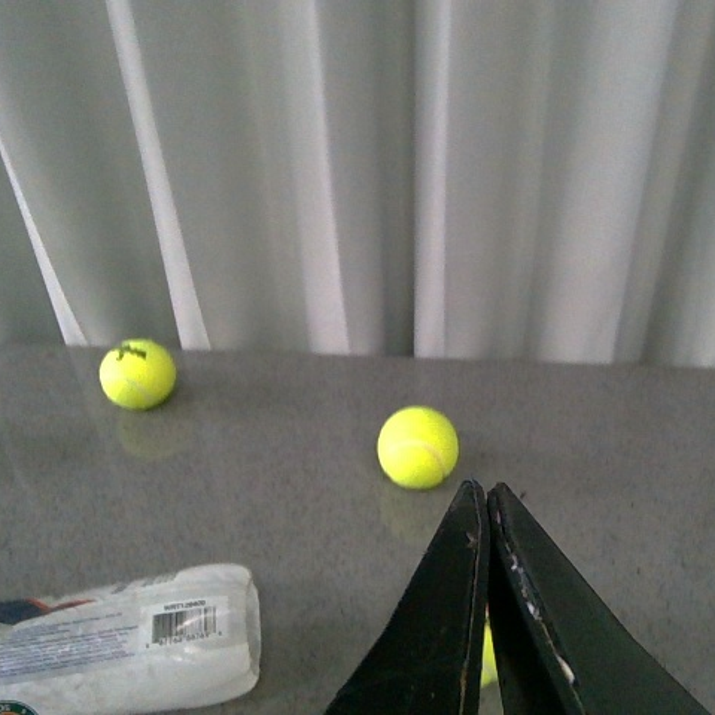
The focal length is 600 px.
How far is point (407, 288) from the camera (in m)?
0.704
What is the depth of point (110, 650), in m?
0.309
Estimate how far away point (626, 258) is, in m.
0.631
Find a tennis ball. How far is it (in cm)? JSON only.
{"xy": [139, 371], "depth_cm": 57.6}
